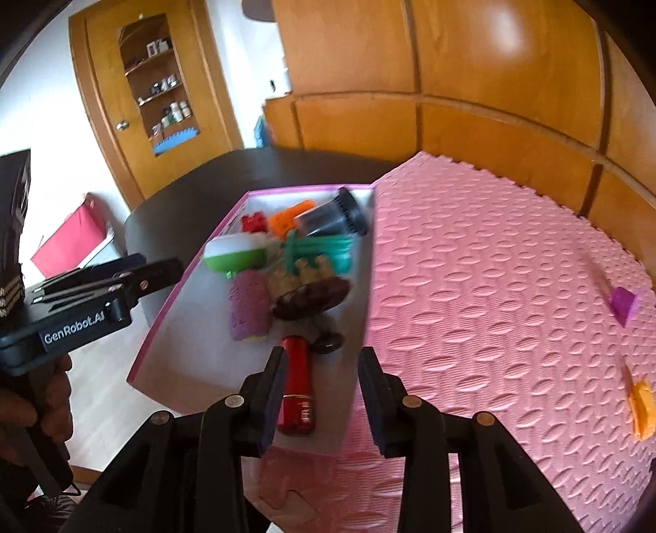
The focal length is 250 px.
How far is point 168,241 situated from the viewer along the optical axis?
1.424 ft

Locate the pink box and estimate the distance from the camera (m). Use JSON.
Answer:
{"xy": [164, 320], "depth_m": 0.209}

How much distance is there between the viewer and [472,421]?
64mm

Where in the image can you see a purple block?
(623,306)

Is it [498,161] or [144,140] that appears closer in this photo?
[498,161]

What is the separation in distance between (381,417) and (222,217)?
463 mm

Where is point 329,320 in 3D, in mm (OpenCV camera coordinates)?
(5, 27, 202)

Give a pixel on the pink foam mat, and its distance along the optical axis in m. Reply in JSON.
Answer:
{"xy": [492, 287], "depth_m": 0.213}

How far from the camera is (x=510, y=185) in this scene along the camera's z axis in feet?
1.117

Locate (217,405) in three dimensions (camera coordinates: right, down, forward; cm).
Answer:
(-3.5, 3.9, 7.2)

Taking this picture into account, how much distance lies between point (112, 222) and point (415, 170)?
187.3 cm

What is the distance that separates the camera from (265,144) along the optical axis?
2.833ft

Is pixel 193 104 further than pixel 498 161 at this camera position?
Yes

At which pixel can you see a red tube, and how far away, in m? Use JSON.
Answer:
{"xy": [297, 386], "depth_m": 0.154}

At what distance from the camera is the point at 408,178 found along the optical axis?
37.1 cm

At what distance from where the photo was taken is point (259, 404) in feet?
0.250

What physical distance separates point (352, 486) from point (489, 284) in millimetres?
218

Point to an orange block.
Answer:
(642, 406)

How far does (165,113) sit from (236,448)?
2.948 metres

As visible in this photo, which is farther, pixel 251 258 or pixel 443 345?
pixel 251 258

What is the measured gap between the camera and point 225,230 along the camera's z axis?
0.986 ft

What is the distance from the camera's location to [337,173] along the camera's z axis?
0.493m
